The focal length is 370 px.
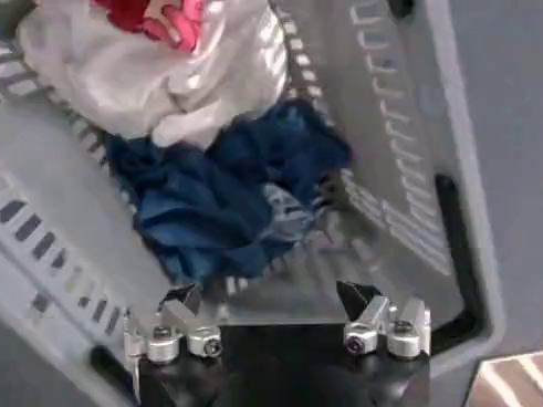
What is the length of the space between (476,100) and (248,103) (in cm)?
38.5

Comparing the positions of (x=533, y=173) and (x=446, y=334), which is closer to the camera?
(x=446, y=334)

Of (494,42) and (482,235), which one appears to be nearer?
(482,235)

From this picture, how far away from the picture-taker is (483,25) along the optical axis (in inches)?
21.44

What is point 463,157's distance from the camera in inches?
10.30

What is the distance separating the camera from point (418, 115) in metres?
0.279

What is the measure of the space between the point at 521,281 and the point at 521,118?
0.331 meters

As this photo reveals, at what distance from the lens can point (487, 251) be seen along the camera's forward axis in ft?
0.975

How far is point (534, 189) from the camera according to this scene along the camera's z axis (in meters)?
0.665

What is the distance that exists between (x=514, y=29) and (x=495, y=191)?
0.841 feet

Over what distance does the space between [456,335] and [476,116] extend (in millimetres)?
393

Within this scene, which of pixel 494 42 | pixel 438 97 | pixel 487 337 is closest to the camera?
pixel 438 97

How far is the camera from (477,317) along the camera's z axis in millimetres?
329

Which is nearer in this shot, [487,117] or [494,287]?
[494,287]

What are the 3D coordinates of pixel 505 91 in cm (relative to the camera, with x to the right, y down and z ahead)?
(36.8, -17.7, 58.7)

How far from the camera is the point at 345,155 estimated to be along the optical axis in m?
0.436

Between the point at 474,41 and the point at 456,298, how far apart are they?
15.76 inches

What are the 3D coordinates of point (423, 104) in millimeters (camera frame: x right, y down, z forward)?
(110, -72, 270)

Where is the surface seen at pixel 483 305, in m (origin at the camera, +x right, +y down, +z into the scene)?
(0.180, 0.087, 0.315)

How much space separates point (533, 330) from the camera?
2.616ft

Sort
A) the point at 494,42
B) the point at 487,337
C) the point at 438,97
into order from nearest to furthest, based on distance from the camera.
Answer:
1. the point at 438,97
2. the point at 487,337
3. the point at 494,42

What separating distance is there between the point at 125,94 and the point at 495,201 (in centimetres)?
62.2

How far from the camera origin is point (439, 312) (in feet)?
1.145
